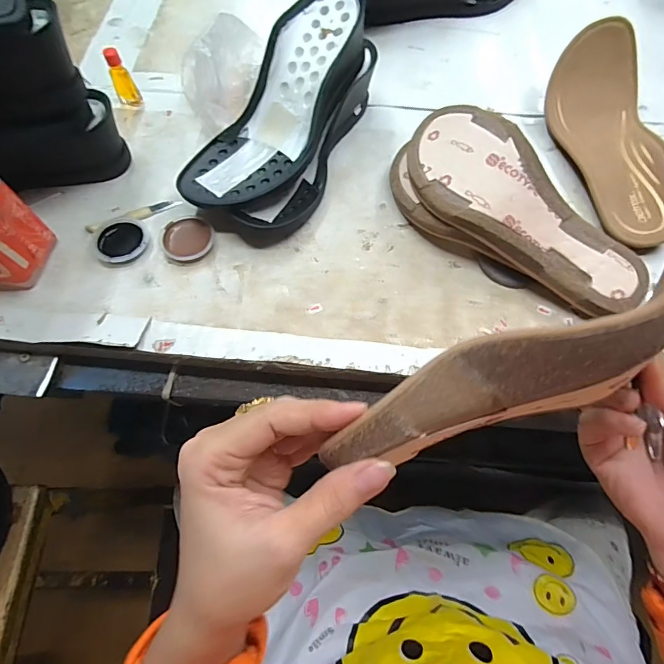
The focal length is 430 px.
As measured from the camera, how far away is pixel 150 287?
357 mm

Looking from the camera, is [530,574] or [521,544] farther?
[521,544]

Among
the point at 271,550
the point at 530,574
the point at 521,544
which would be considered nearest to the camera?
the point at 271,550

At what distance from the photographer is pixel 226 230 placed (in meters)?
0.376

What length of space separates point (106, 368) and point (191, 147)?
0.752ft

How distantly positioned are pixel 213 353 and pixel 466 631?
316 millimetres

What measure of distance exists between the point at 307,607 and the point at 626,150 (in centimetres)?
51.9

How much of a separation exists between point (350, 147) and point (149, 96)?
0.737 feet

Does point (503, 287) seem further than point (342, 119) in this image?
No

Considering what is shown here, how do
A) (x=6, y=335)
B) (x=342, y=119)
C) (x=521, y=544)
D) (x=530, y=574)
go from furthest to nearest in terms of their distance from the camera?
(x=521, y=544), (x=530, y=574), (x=342, y=119), (x=6, y=335)

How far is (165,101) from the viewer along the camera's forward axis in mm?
455

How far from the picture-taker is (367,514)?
59.0 cm

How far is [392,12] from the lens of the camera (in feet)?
1.583

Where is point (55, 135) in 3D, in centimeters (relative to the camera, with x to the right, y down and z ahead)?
(-22.4, -16.0, 35.3)

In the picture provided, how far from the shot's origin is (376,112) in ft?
1.473

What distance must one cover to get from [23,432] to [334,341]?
2.981 ft

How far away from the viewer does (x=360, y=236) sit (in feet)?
1.263

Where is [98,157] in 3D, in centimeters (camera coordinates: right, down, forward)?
(-20.9, -15.7, 39.0)

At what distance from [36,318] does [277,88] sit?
275mm

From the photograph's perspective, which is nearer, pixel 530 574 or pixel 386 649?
pixel 386 649

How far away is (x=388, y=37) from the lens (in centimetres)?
49.1

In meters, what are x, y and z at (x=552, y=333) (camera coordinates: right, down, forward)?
(0.091, 0.000, 0.179)

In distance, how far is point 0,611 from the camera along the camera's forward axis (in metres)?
0.459
